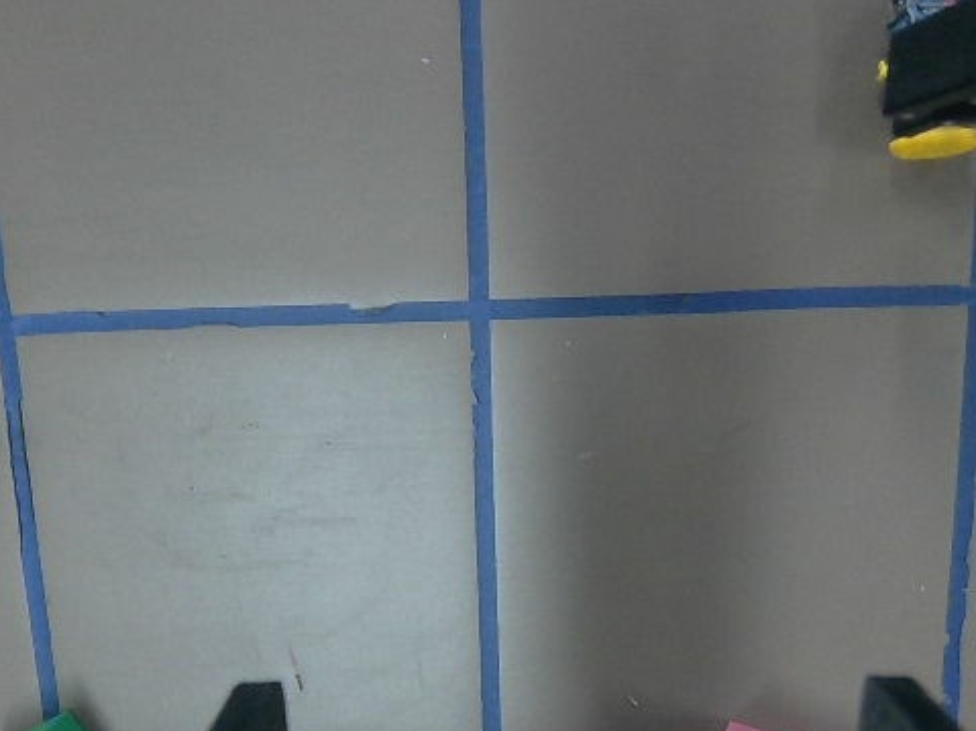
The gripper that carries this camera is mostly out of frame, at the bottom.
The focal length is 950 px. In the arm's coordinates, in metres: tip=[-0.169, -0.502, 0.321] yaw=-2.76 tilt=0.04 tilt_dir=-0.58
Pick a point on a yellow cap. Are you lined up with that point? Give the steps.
Yellow cap: pixel (915, 147)
Spot straight below the gripper: (555, 430)
Gap right in the picture ≈ 0.162 m
Gap up in the picture ≈ 0.129 m
Picture right, in the arm's axes = (cos(yaw), sin(yaw)) = (cos(-2.76), sin(-2.76)) = (-0.928, -0.372)
Picture up, in the arm's axes = (-sin(yaw), cos(yaw)) = (0.372, -0.928)
Move = gap right · picture right + gap up · picture up = 0.162 · (-0.928, -0.372) + 0.129 · (0.372, -0.928) = (-0.102, -0.180) m
Goal = tip + move = (-0.169, -0.502) + (-0.102, -0.180) = (-0.271, -0.682) m
Distance to move = √((-0.102)² + (-0.180)²) = 0.207 m
Lined up (within 0.02 m)? 0.207 ≥ 0.02, so no
